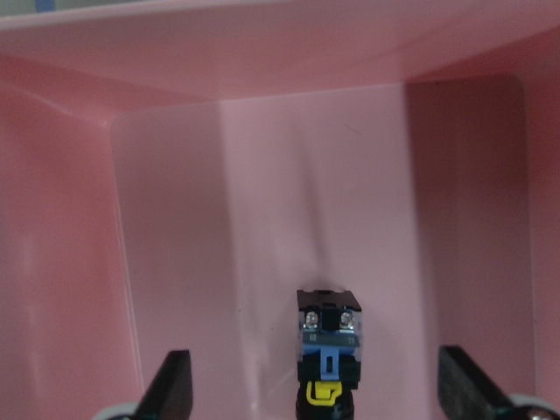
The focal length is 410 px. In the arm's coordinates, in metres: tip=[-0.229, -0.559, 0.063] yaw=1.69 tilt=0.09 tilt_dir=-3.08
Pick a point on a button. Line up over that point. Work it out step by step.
Button: at (328, 350)
Going straight down, the gripper lands at: (308, 337)
Offset right in the image ≈ 0.008 m
Offset up in the image ≈ -0.006 m
Image right, in the arm's axes = (cos(yaw), sin(yaw)) = (cos(1.69), sin(1.69)) = (-0.119, 0.993)
Image up, in the arm's axes = (-sin(yaw), cos(yaw)) = (-0.993, -0.119)
Move = offset right · image right + offset up · image up = 0.008 · (-0.119, 0.993) + (-0.006) · (-0.993, -0.119) = (0.005, 0.009) m
Goal = tip + move = (-0.229, -0.559) + (0.005, 0.009) = (-0.224, -0.550) m
Distance to move = √(0.005² + 0.009²) = 0.010 m
Lined up before moving (within 0.02 m)? 0.010 < 0.02, so yes
